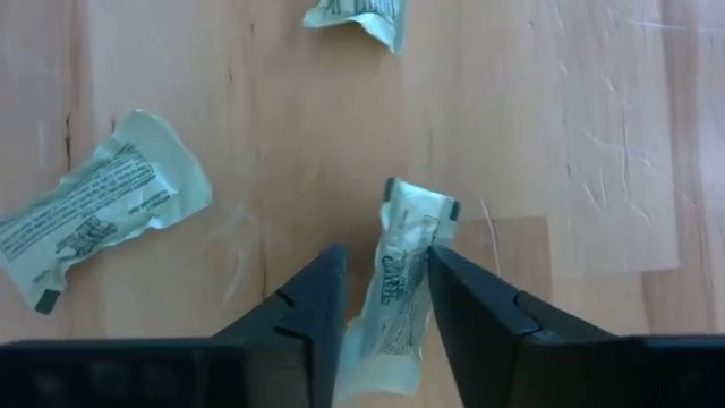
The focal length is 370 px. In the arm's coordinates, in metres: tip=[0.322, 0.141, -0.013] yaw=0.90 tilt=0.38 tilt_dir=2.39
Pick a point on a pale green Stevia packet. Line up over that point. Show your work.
Pale green Stevia packet: at (139, 186)
Where the gripper would land: (395, 265)
Offset right in the image ≈ -0.070 m
Offset up in the image ≈ 0.022 m
Image right, in the arm's axes = (cos(yaw), sin(yaw)) = (cos(0.90), sin(0.90)) = (0.622, 0.783)
Image up, in the arm's axes = (-sin(yaw), cos(yaw)) = (-0.783, 0.622)
Move = offset right × image right + offset up × image up = -0.070 × (0.622, 0.783) + 0.022 × (-0.783, 0.622) = (-0.061, -0.041) m
New position = tip + move = (0.322, 0.141) + (-0.061, -0.041) = (0.261, 0.100) m
Distance to move = √((-0.061)² + (-0.041)²) = 0.073 m
Lined up before moving (within 0.02 m)? 0.073 ≥ 0.02, so no
